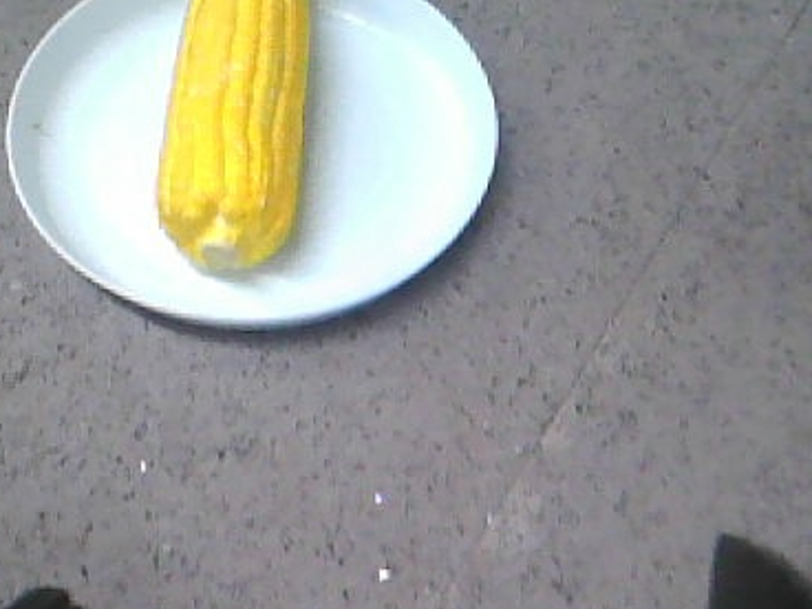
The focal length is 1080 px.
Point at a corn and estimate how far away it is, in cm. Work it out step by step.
Location: (232, 144)
Opposite edges: (176, 60), (306, 73)
Span in pixels = sqrt((306 - 176)^2 + (73 - 60)^2) = 131 px
Real span: about 4.7 cm
Depth = focal length * real span / span in pixels = 1080 * 4.7 / 131 = 38.7 cm
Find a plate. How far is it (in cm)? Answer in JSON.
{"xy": [400, 107], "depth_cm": 44.0}
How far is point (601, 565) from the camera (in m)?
0.356
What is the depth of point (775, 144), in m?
0.448
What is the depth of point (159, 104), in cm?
43.4
